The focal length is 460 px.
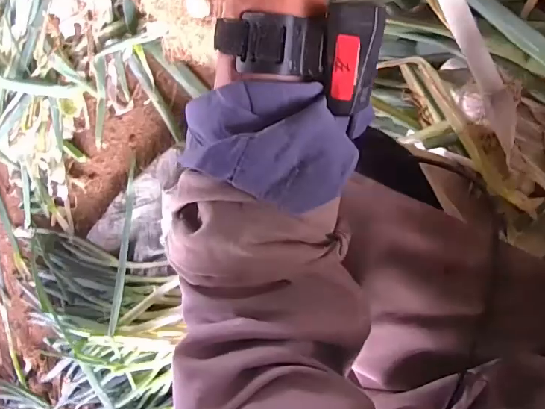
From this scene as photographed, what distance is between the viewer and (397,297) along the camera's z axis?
1.182 feet

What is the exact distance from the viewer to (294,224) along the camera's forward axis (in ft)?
0.90

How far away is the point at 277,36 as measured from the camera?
25.1cm

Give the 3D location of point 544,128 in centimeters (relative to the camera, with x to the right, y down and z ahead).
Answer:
(32.7, -8.5, 47.8)

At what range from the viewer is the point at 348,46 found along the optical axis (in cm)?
25.3

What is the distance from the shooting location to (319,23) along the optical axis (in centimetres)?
25.7

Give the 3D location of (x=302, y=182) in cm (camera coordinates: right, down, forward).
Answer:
(1.7, -1.2, 25.1)

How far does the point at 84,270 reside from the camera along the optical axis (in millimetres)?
1096

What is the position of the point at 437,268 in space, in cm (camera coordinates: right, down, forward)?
(12.7, 5.3, 34.6)

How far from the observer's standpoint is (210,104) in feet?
0.87

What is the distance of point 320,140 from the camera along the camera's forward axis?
0.815 ft

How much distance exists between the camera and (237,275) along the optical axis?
0.28 meters

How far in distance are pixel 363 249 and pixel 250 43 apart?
6.83 inches
